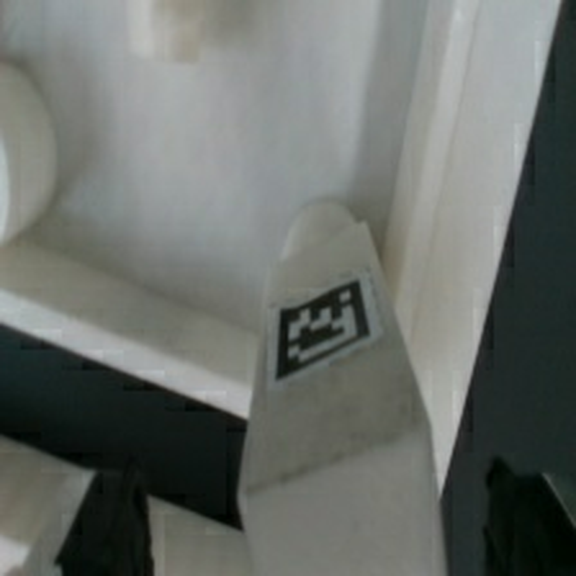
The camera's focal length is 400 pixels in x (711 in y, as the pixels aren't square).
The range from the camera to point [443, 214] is 11.8 cm.
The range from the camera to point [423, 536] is 6.3 cm.
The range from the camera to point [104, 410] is 16.6 cm.
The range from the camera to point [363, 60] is 13.6 cm.
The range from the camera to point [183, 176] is 14.4 cm.
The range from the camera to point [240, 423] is 16.6 cm.
